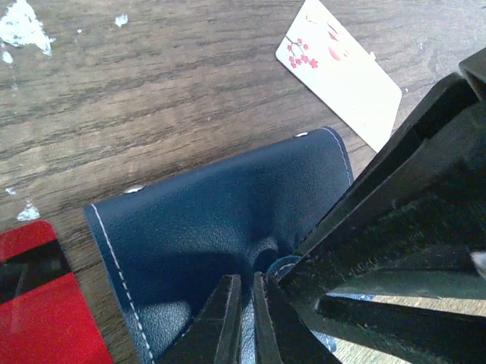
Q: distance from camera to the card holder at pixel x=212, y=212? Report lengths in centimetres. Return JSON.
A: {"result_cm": 10.4}
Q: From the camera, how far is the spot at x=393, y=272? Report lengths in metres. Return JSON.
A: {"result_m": 0.098}
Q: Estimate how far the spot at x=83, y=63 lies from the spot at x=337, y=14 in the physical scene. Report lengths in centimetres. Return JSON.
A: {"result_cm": 14.2}
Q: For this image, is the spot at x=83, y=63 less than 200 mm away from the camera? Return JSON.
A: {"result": true}
